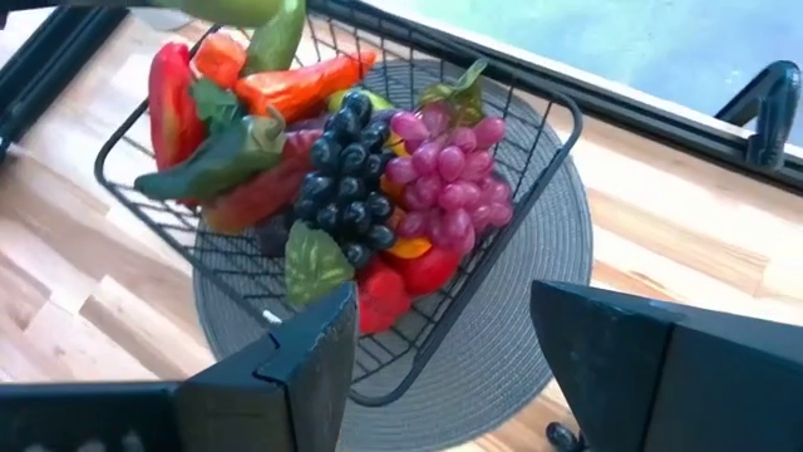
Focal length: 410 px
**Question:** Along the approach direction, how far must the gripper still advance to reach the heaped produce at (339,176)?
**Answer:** roughly 153 millimeters

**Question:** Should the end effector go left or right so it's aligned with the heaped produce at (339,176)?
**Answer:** left

